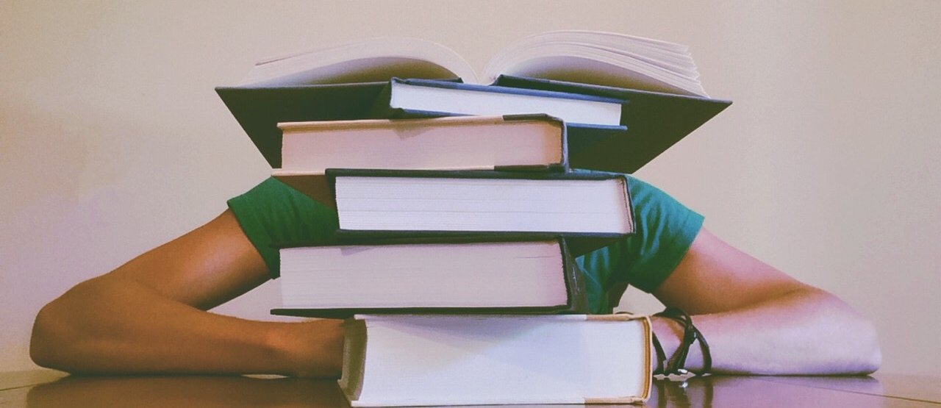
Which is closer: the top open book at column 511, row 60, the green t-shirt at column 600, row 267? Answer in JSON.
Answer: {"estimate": "top open book"}
